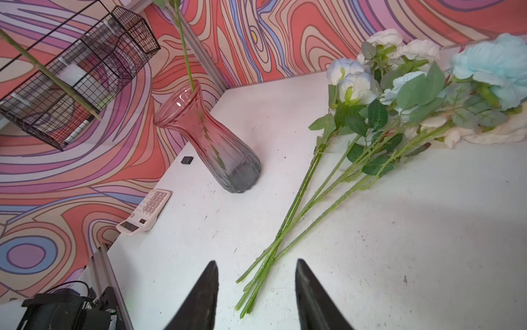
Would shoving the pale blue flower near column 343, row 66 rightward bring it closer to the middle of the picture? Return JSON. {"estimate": "no"}
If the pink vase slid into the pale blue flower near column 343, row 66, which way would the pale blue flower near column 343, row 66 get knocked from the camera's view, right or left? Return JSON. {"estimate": "right"}
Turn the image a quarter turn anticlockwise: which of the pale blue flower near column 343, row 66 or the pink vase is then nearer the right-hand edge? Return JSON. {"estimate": "the pink vase"}
